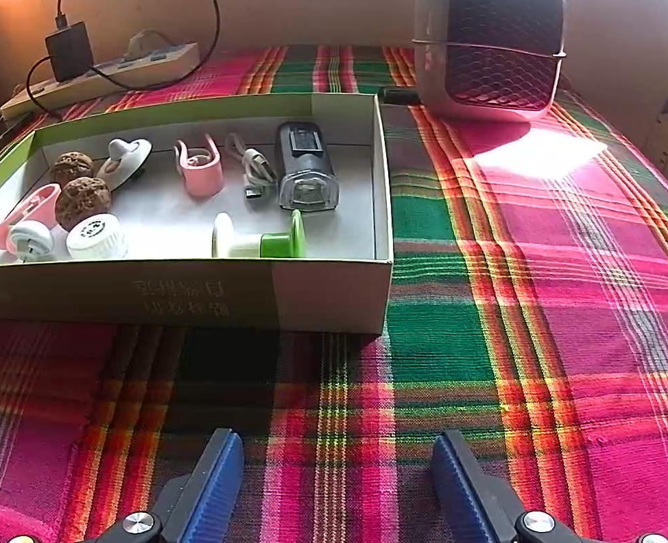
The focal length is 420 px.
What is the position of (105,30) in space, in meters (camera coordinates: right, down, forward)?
(-0.305, -0.342, 0.447)

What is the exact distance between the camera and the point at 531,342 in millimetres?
148

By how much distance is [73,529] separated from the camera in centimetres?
9.5

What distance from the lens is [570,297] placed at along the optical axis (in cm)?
16.7

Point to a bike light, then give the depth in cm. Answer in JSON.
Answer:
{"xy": [303, 166], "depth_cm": 19.4}

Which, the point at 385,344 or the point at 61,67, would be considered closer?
the point at 385,344

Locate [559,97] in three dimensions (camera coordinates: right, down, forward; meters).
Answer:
(0.247, -0.202, 0.394)

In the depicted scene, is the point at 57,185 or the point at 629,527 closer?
the point at 629,527

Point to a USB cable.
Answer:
[256, 163]

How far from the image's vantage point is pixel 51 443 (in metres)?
0.116

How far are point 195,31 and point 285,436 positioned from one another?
1.722 ft

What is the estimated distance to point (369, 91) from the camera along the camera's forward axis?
345mm

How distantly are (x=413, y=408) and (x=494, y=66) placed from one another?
251 mm

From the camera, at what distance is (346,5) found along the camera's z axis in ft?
1.462

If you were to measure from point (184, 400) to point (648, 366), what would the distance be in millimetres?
184

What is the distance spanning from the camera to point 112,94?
38.7 centimetres

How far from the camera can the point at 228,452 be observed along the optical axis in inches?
3.92

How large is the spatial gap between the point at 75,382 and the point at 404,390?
0.122 metres

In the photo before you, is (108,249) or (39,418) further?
(108,249)
